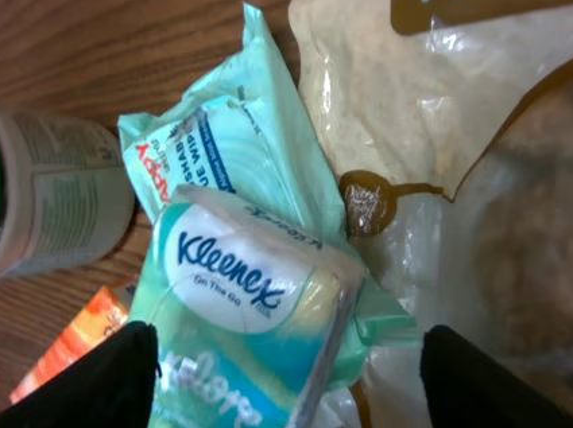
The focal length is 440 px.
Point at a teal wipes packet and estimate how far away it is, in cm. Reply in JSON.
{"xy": [247, 295], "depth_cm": 9.9}
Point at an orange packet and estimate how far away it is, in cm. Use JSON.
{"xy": [103, 315], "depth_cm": 16.5}
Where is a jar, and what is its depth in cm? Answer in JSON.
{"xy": [2, 198], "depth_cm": 13.8}
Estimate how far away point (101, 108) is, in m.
0.206
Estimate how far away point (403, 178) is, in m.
0.134
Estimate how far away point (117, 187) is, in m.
0.178
